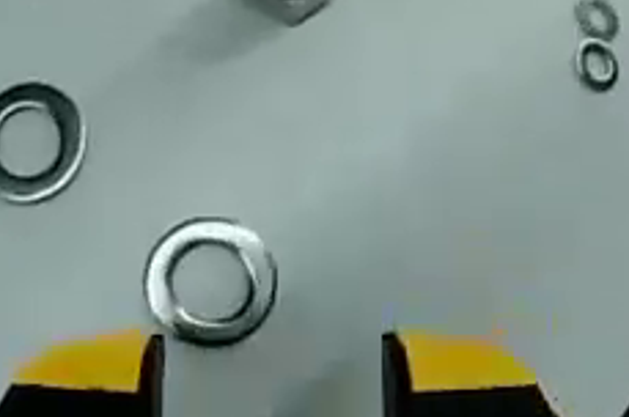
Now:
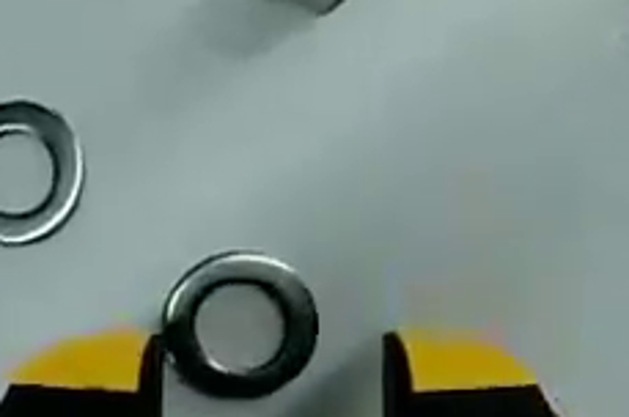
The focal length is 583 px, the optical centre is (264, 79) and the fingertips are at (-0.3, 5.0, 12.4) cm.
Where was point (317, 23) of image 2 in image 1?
[288, 33]
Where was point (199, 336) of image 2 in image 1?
[174, 289]
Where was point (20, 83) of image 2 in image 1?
[32, 69]
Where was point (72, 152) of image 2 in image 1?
[78, 127]
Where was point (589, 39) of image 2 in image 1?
[534, 61]
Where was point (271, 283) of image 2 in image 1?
[239, 247]
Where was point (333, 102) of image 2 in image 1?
[300, 100]
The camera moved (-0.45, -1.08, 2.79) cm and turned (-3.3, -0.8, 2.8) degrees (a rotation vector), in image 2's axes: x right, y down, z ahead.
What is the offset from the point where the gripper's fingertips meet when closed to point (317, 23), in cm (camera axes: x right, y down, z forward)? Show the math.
In image 1: (288, 33)
Lens distortion: small
Corrected for the turn = (288, 33) rotated by (3.3, 0.8, -2.8) degrees = (293, -2)
Parallax in y = -2 - 23 = -25 px
Pixels from centre = -2 - 79 = -81 px
Depth = (focal length × move down - pixels from centre × move ahead) / parallax = (583 × (-1.08) - (-81) × 2.79) / (-25) = (-629.64 - (-225.99)) / (-25) = -403.65 / (-25) = 16.1 cm
Right of the camera = (x - centre x) × depth / focal length = (317 - 264) × 16.1 / 583 = 1.5 cm
Down from the camera = (y - centre y) × depth / focal length = (23 - 79) × 16.1 / 583 = -1.5 cm
From the fingertips = (right, down, depth) - fingertips = (1.5, -1.5, 16.1) - (-0.3, 5.0, 12.4) = (1.8, -6.5, 3.7) cm
Between the fingers? no
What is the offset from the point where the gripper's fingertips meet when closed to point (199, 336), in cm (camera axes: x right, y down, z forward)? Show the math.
In image 1: (174, 289)
Lens distortion: noticeable, but triangulation still works here
Corrected for the turn = (174, 289) rotated by (3.3, 0.8, -2.8) degrees = (193, 255)
Parallax in y = 255 - 336 = -81 px
Pixels from centre = 255 - 79 = 176 px
Depth = (focal length × move down - pixels from centre × move ahead) / parallax = (583 × (-1.08) - 176 × 2.79) / (-81) = (-629.64 - 491.04) / (-81) = -1120.68 / (-81) = 13.8 cm
Right of the camera ≈ -1.7 cm
Down from the camera ≈ 6.5 cm
From the fingertips = (right, down, depth) - fingertips = (-1.7, 6.5, 13.8) - (-0.3, 5.0, 12.4) = (-1.4, 1.5, 1.4) cm
Between the fingers? maybe
